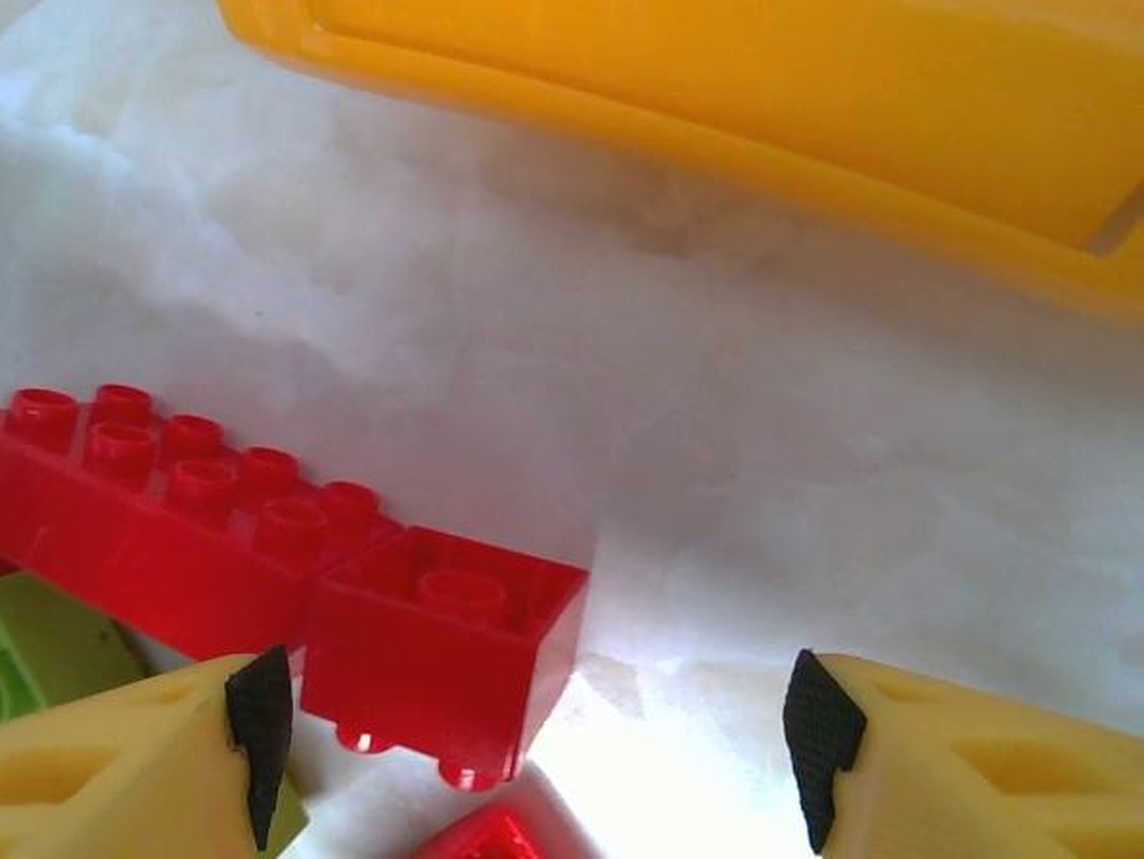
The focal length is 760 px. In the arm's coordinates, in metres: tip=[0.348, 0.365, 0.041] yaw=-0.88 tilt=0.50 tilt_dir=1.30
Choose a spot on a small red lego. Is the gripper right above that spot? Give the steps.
Small red lego: at (443, 637)
Spot straight below the gripper: (536, 691)
Offset right in the picture ~ -0.011 m
Offset up in the picture ~ 0.007 m
Picture right, in the arm's axes = (cos(yaw), sin(yaw)) = (cos(-0.88), sin(-0.88)) = (0.637, -0.771)
Picture up, in the arm's axes = (-sin(yaw), cos(yaw)) = (0.771, 0.637)
Move = offset right * picture right + offset up * picture up = -0.011 * (0.637, -0.771) + 0.007 * (0.771, 0.637) = (-0.002, 0.013) m
Target = tip + move = (0.348, 0.365) + (-0.002, 0.013) = (0.346, 0.378) m
Length of the move = sqrt((-0.002)**2 + 0.013**2) = 0.013 m
Lined up (within 0.02 m)? 0.013 < 0.02, so yes
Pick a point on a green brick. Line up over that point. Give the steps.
Green brick: at (14, 649)
Spot straight below the gripper: (536, 691)
Offset right in the picture ~ -0.092 m
Offset up in the picture ~ -0.006 m (as if seen from straight overhead; perspective puts the point's pixel above the landing spot)
Picture right, in the arm's axes = (cos(yaw), sin(yaw)) = (cos(-0.88), sin(-0.88)) = (0.637, -0.771)
Picture up, in the arm's axes = (-sin(yaw), cos(yaw)) = (0.771, 0.637)
Move = offset right * picture right + offset up * picture up = -0.092 * (0.637, -0.771) + (-0.006) * (0.771, 0.637) = (-0.063, 0.067) m
Target = tip + move = (0.348, 0.365) + (-0.063, 0.067) = (0.285, 0.432) m
Length of the move = sqrt((-0.063)**2 + 0.067**2) = 0.092 m
Lined up before moving (within 0.02 m)? 0.092 >= 0.02, so no
